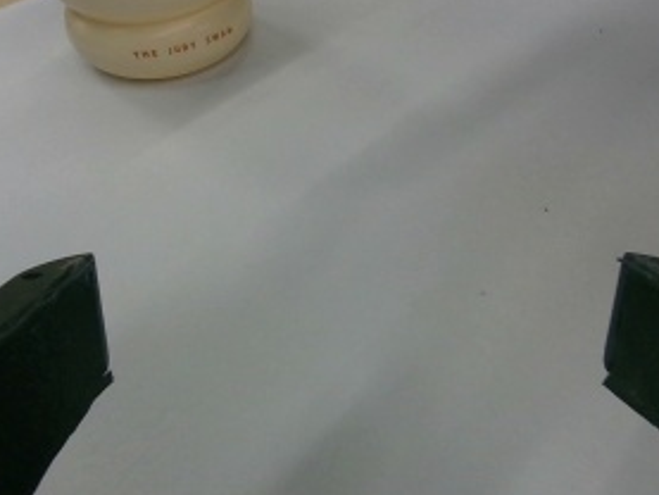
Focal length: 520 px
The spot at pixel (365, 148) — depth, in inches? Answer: Depth: 9.5 in.
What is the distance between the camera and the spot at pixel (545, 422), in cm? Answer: It's about 16.4 cm away.
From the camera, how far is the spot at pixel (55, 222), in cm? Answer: I'd say 21.2 cm.
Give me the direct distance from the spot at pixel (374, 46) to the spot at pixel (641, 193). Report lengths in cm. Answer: Roughly 16.1 cm.
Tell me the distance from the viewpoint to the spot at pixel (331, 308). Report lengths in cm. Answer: The camera is 18.8 cm from the spot at pixel (331, 308).
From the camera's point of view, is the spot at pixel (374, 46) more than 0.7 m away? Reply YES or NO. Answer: NO
